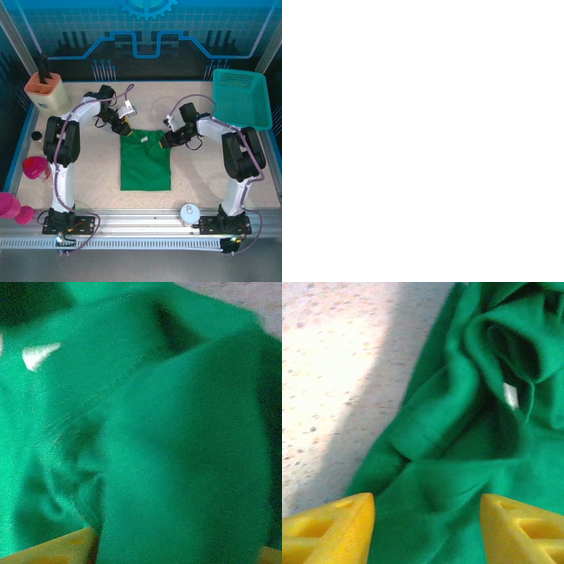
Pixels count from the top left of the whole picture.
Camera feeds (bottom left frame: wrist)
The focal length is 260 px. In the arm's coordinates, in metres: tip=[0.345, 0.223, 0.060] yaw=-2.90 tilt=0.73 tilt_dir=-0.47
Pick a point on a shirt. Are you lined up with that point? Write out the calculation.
Shirt: at (188, 480)
Spot straight below the gripper: (190, 514)
Gap right in the image ≈ 0.025 m
Gap up in the image ≈ 0.026 m
Image right, in the arm's axes = (cos(yaw), sin(yaw)) = (cos(-2.90), sin(-2.90)) = (-0.971, -0.239)
Image up, in the arm's axes = (-sin(yaw), cos(yaw)) = (0.239, -0.971)
Move = gap right × image right + gap up × image up = 0.025 × (-0.971, -0.239) + 0.026 × (0.239, -0.971) = (-0.018, -0.031) m
New position = tip + move = (0.345, 0.223) + (-0.018, -0.031) = (0.327, 0.192) m
Length of the move = √((-0.018)² + (-0.031)²) = 0.036 m
Lined up (within 0.02 m)? 0.036 ≥ 0.02, so no
